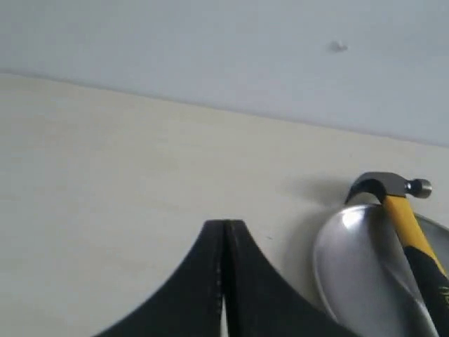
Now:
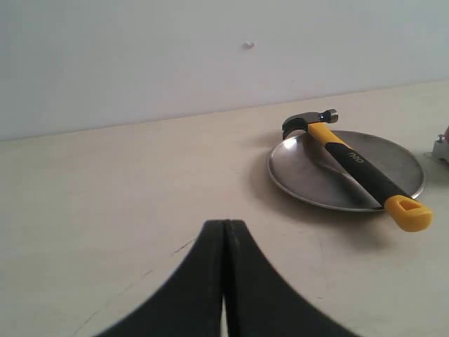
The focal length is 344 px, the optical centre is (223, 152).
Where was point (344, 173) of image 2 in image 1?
[419, 302]
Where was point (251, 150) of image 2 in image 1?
[297, 202]
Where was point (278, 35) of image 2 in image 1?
[384, 49]
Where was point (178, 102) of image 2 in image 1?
[225, 94]
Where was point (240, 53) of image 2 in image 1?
[323, 57]
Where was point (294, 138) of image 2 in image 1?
[361, 209]
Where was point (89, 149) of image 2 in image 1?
[101, 125]
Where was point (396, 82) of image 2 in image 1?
out of view
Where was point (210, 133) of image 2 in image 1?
[251, 153]
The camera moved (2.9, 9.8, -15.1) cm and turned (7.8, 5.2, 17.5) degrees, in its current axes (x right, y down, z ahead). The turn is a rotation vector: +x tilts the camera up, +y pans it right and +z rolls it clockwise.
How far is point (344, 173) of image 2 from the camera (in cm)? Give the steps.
Match in image 1: (419, 302)
Lens distortion: small
With the camera's turn undone = (419, 302) rotated by (-7.8, -5.2, -17.5) degrees = (432, 287)
Shift in y = 287 − 173 = 114 px
Pixels from centre = 287 − 152 = 135 px
Depth = (focal length × move down − pixels from centre × move ahead) / shift = (344 × 9.8 − 135 × (-15.1)) / 114 = (3371.2 − (-2038.5)) / 114 = 5409.7 / 114 = 47.5 cm
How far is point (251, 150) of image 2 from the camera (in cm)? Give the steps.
Match in image 1: (297, 202)
Lens distortion: small
With the camera's turn undone = (297, 202) rotated by (-7.8, -5.2, -17.5) degrees = (285, 229)
Shift in y = 229 − 150 = 79 px
Pixels from centre = 229 − 152 = 77 px
Depth = (focal length × move down − pixels from centre × move ahead) / shift = (344 × 9.8 − 77 × (-15.1)) / 79 = (3371.2 − (-1162.7)) / 79 = 4533.9 / 79 = 57.4 cm
